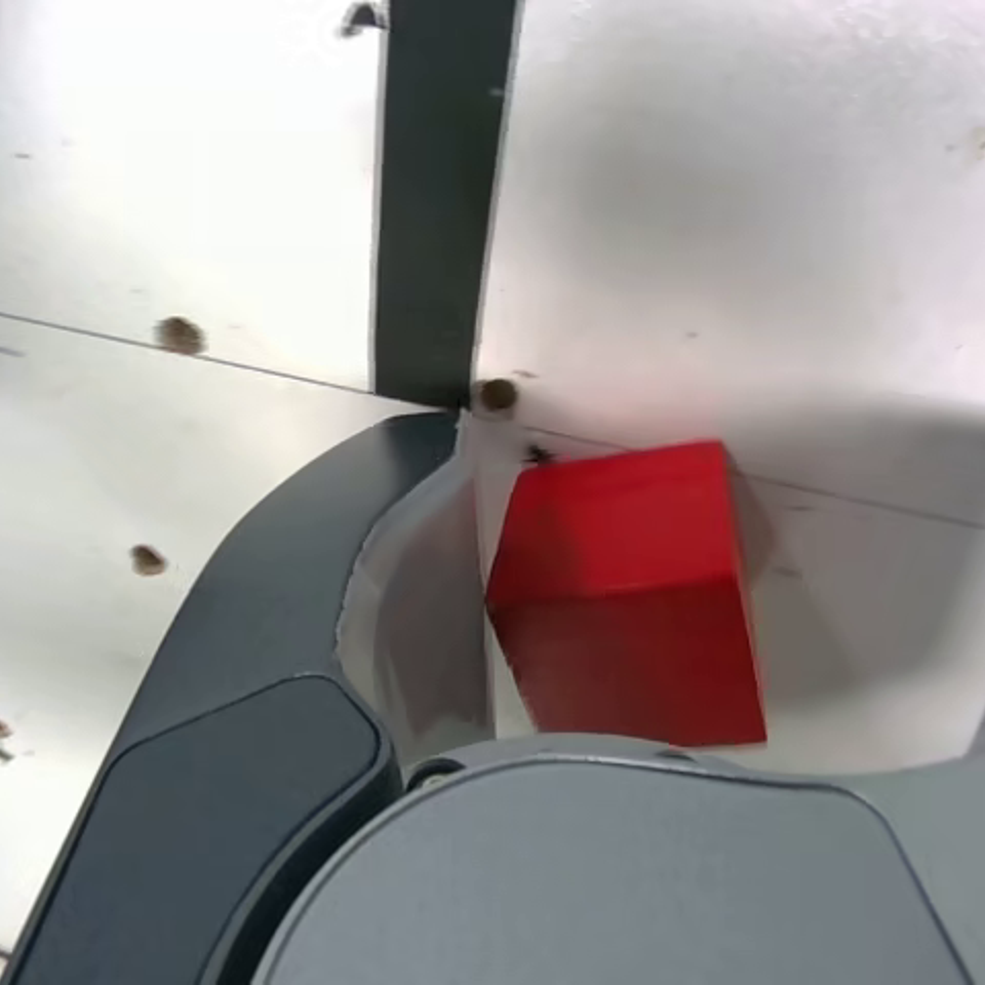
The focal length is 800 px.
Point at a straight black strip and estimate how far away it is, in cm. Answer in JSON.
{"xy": [452, 46], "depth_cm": 11.9}
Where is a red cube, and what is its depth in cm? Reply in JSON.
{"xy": [616, 596], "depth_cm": 12.3}
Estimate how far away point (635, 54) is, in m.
0.115
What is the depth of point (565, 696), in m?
0.136
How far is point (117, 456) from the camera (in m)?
0.181
